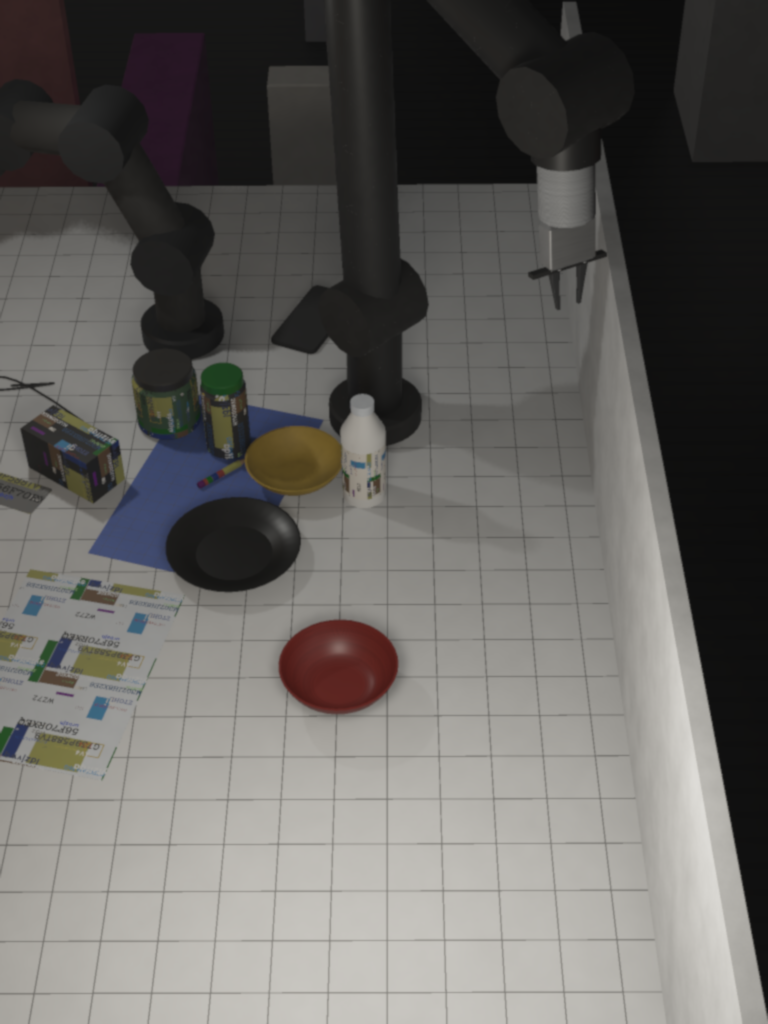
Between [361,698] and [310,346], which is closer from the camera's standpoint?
[361,698]

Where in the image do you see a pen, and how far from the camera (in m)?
(220,473), 2.159 m

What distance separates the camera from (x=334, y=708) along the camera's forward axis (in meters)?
1.86

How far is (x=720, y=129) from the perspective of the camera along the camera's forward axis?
14.139 feet

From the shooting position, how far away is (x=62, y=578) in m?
2.03

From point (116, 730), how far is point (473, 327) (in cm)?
89.5

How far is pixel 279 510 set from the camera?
2087 mm

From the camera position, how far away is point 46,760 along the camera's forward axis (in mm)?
1819

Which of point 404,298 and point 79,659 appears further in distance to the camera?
point 404,298

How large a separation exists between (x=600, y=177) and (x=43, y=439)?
2.701 feet

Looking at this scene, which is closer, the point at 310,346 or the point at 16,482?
the point at 16,482

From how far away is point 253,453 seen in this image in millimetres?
2161

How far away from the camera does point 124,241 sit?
101.76 inches

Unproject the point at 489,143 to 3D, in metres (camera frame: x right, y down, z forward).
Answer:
(0.298, -1.041, 4.468)

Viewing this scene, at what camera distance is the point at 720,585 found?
10.538ft

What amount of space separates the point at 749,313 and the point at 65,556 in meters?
2.31

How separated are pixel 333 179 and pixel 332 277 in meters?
1.13

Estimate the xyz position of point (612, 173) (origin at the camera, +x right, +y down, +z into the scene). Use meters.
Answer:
(0.628, -0.930, 4.348)
